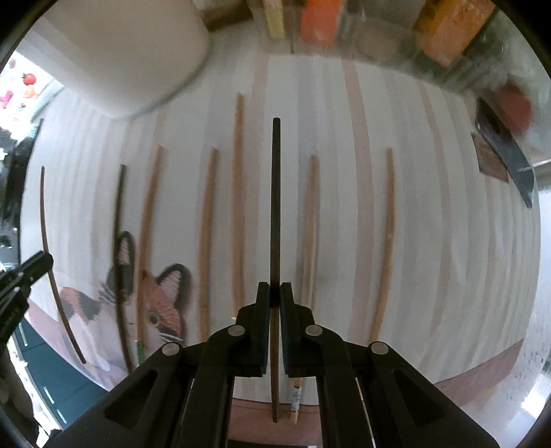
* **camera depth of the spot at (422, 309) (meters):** 0.142
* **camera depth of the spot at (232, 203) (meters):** 0.155
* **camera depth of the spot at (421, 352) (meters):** 0.141
